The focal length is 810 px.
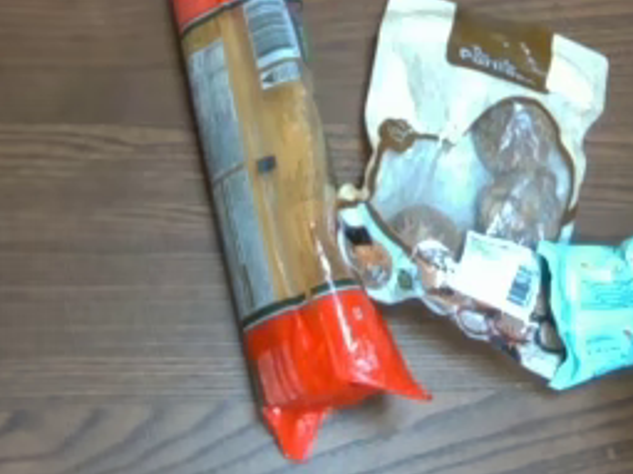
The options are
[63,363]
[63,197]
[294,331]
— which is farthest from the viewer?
[63,197]

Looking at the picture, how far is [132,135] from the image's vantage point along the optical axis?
476mm

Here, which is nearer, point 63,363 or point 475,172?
point 63,363

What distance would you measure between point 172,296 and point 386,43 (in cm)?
19.9

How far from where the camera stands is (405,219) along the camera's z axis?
0.46m

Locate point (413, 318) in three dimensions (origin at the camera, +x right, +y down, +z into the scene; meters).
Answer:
(0.056, 0.046, 0.458)

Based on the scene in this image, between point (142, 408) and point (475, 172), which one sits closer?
point (142, 408)

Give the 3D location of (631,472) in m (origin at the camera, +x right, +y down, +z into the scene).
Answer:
(0.175, 0.130, 0.443)

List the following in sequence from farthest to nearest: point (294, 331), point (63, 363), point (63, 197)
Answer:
1. point (63, 197)
2. point (63, 363)
3. point (294, 331)

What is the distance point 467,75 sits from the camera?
48.5 cm

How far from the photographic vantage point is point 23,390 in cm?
42.4

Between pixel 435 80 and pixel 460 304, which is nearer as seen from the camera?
pixel 460 304

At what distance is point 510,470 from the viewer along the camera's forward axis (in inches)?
17.19

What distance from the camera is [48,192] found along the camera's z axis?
18.07 inches

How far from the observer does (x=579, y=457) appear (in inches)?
17.41

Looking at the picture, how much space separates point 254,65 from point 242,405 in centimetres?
18.2

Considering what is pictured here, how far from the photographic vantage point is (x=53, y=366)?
0.43m

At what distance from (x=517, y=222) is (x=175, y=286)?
0.641 feet

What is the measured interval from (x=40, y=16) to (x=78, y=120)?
0.07 metres

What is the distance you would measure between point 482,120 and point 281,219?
5.71 inches

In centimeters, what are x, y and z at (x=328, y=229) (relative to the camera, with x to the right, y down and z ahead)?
(0.7, -0.4, 41.6)

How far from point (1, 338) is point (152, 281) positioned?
0.261ft

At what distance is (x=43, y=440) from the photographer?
41.8 centimetres
